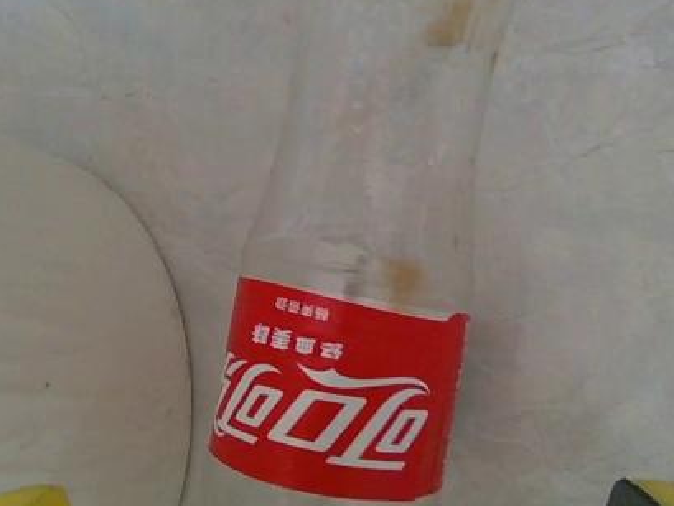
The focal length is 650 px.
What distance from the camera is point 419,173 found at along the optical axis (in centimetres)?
20.3

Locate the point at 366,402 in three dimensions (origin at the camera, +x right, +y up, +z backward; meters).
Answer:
(0.007, -0.033, -0.143)

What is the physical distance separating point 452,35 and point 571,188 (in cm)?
6.3

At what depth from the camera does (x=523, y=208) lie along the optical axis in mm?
188

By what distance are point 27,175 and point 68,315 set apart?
52 millimetres

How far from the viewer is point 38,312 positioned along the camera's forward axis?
184 millimetres

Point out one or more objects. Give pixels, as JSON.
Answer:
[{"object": "clear red-labelled bottle", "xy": [345, 386]}]

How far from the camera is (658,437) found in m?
0.16

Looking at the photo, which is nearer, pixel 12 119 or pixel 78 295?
pixel 78 295

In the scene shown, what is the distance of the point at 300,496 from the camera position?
0.16 meters

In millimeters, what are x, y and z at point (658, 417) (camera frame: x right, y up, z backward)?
(82, -42, -164)

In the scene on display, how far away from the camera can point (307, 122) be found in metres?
0.23

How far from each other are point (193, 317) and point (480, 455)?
4.48 inches

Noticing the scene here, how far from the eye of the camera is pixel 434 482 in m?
0.15

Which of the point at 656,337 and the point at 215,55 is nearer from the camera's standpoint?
the point at 656,337

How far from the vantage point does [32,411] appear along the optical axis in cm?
17.2

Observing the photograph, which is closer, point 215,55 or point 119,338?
point 119,338

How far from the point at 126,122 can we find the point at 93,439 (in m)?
0.14
